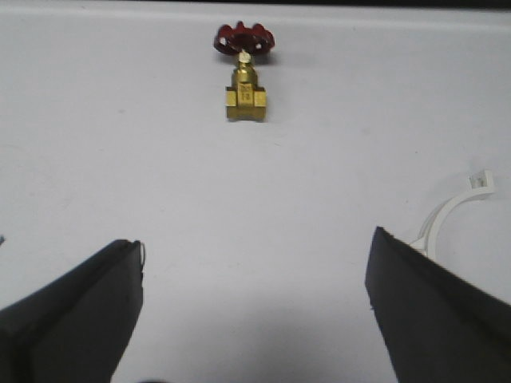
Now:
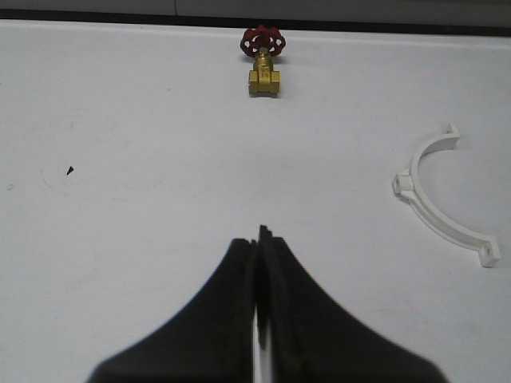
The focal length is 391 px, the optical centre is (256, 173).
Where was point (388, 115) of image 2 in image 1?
[405, 146]
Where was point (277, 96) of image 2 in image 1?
[263, 119]
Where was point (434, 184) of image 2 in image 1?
[454, 253]
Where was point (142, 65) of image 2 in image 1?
[86, 72]
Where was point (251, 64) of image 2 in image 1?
[230, 69]
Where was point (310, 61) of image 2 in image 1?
[308, 60]
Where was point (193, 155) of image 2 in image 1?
[153, 216]
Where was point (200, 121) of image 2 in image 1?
[162, 162]
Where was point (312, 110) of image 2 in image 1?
[307, 140]
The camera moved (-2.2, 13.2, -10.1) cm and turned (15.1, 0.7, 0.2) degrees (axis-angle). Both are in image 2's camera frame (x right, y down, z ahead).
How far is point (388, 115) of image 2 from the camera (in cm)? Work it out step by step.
Same point in image 1: (405, 146)
Lens distortion: small
Without the rotation = (405, 146) rotated by (-15.1, -0.7, -0.2) degrees = (402, 249)
Disparity in y = 249 - 115 = 134 px
Pixels from centre = 249 - 173 = 76 px
Depth = (focal length * move down - pixels from centre * move ahead) / disparity = (391 * 13.2 - 76 * (-10.1)) / 134 = (5161.2 - (-767.6)) / 134 = 5928.8 / 134 = 44.2 cm
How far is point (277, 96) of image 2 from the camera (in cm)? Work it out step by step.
Same point in image 1: (263, 119)
Lens distortion: small
Without the rotation = (263, 119) rotated by (-15.1, -0.7, -0.2) degrees = (258, 223)
Disparity in y = 223 - 96 = 127 px
Pixels from centre = 223 - 173 = 50 px
Depth = (focal length * move down - pixels from centre * move ahead) / disparity = (391 * 13.2 - 50 * (-10.1)) / 127 = (5161.2 - (-505)) / 127 = 5666.2 / 127 = 44.6 cm
